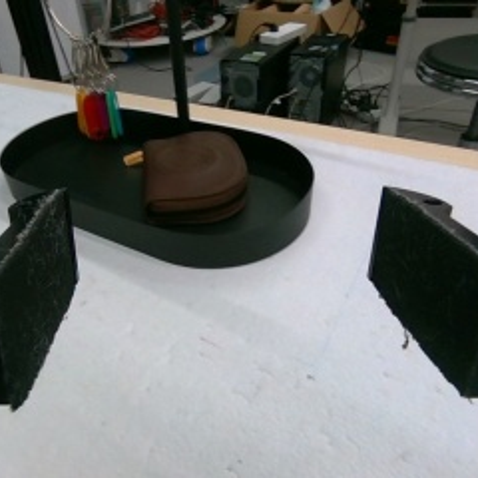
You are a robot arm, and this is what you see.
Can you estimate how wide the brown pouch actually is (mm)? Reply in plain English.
My estimate is 84 mm.
